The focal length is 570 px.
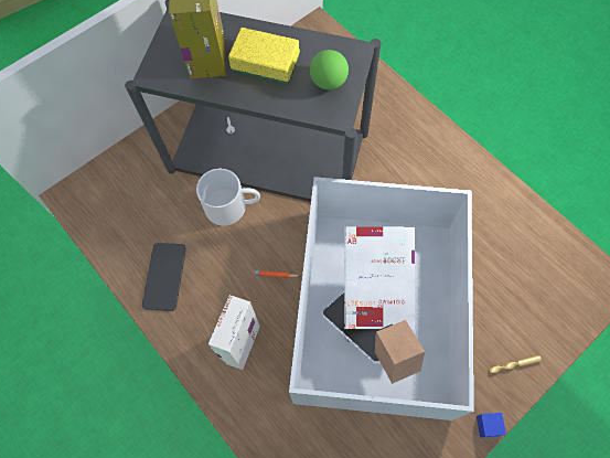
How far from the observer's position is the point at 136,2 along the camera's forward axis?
1.077 m

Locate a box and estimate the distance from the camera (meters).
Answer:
[196,20], 0.888 meters

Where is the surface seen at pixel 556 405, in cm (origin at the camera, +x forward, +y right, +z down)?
(165.5, 73.2, 51.3)

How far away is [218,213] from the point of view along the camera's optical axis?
118.6 cm

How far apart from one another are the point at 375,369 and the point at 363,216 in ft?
1.040

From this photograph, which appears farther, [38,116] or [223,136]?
[223,136]

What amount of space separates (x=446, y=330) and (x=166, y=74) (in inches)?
28.54

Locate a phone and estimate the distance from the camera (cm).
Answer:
[163,277], 119.2 cm

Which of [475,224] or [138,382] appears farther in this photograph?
[138,382]

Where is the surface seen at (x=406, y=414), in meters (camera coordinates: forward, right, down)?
(1.060, 0.188, 0.343)

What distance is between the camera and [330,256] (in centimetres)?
120.7

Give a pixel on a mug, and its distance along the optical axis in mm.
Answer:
(222, 193), 1270 mm

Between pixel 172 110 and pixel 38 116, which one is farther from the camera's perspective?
pixel 172 110

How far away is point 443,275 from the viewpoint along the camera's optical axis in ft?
3.888

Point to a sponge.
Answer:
(264, 55)

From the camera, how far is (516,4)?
225.2 cm

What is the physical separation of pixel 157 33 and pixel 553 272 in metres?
0.922

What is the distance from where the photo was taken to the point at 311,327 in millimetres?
1149

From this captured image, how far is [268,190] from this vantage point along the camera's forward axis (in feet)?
4.145

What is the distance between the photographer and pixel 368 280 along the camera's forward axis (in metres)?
1.048

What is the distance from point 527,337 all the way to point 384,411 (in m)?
0.333
